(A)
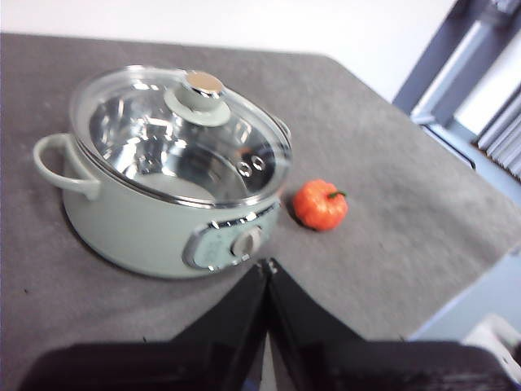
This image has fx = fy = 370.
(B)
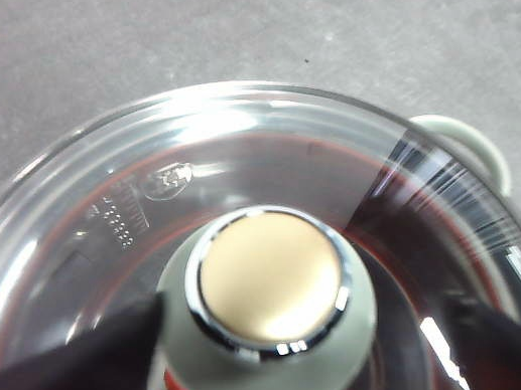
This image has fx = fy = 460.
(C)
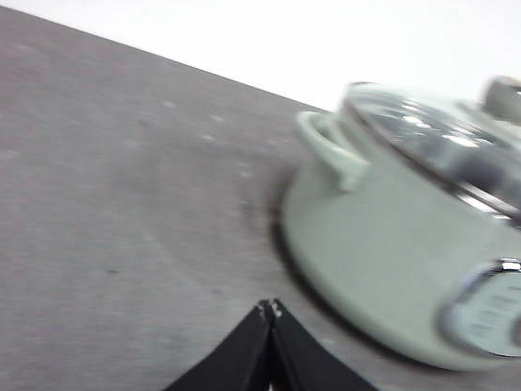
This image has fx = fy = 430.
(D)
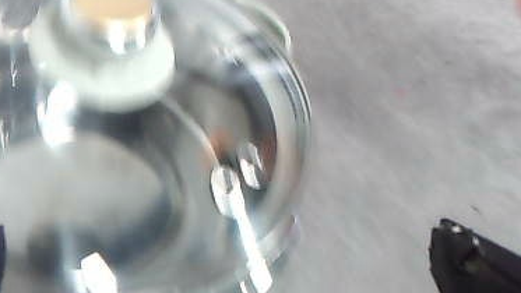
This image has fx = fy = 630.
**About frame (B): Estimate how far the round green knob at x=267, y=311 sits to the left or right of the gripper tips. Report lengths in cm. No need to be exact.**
left by 1 cm

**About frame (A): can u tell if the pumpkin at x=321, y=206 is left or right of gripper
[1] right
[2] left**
[1]

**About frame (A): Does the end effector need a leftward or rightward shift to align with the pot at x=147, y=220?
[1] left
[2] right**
[1]

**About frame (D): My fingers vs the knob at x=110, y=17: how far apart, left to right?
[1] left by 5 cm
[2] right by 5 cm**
[1]

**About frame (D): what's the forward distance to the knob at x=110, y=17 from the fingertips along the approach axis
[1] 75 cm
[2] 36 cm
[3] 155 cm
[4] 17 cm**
[4]

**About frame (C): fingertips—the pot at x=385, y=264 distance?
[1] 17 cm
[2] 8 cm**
[1]

